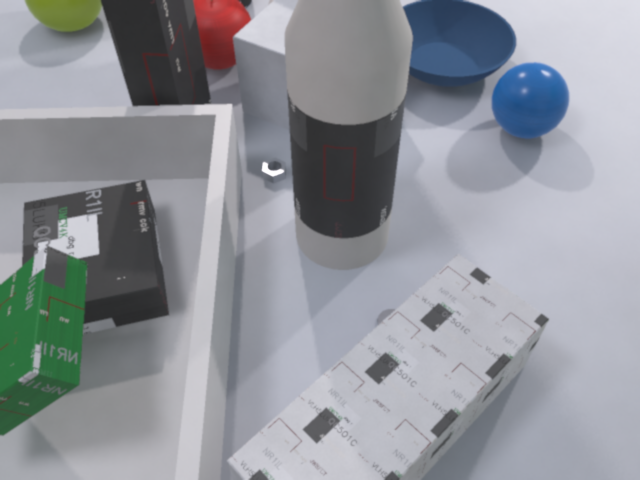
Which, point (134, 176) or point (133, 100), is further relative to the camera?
point (134, 176)

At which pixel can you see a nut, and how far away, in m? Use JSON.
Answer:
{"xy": [272, 166], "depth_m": 0.567}

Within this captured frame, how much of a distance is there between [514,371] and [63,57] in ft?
1.797

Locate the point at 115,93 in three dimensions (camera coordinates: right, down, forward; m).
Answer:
(-0.204, -0.146, 0.638)

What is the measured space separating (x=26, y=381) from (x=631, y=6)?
0.724 metres

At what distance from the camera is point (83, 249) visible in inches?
18.29

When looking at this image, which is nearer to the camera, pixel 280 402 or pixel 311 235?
pixel 280 402

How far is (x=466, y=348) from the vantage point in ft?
1.268

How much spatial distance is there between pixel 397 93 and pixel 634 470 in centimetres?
27.9

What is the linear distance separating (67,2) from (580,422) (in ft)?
1.995

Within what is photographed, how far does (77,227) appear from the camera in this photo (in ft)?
1.566

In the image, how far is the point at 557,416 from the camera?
42.7 cm

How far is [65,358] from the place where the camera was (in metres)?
0.350

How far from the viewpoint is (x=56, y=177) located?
0.555 meters

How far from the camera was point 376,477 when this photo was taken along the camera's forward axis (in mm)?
339

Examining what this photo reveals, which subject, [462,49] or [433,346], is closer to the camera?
[433,346]

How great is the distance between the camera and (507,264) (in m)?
0.504

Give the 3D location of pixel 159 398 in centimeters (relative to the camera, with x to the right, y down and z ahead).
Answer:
(-10.9, 10.7, 43.4)
